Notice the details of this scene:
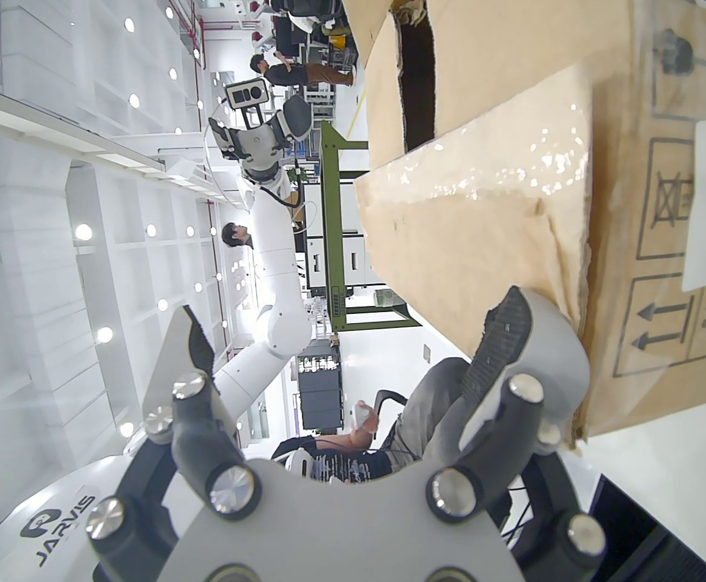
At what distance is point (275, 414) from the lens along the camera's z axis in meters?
6.111

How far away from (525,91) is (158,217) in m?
6.975

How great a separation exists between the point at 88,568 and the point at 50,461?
5.455m

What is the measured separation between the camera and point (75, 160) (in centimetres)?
399.8

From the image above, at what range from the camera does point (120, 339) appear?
15.235 ft

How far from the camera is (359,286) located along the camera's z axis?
6.693ft

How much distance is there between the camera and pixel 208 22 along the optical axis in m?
5.544

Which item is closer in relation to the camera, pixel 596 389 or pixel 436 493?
pixel 436 493

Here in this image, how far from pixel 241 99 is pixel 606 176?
1.771 ft

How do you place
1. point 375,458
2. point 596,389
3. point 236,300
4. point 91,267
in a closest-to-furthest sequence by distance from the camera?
point 596,389, point 375,458, point 91,267, point 236,300

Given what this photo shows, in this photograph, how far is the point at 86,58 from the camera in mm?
3568

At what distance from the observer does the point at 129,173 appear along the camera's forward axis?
194.48 inches

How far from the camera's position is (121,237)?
4.786 metres

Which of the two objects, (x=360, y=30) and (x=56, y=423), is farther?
(x=56, y=423)

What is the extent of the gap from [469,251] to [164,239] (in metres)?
6.985

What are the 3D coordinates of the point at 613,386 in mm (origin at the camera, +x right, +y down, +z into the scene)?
(74, 27, 77)

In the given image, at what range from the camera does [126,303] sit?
4.818 m

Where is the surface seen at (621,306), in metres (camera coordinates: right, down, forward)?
(0.069, 0.004, 0.070)

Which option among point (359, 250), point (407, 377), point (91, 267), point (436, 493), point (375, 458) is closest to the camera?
point (436, 493)

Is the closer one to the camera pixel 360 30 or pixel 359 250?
pixel 360 30

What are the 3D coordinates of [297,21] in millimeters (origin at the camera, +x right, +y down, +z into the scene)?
(-638, -3087, 3122)

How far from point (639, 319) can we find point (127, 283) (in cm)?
619.2

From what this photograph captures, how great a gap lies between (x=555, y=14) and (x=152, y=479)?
168 mm
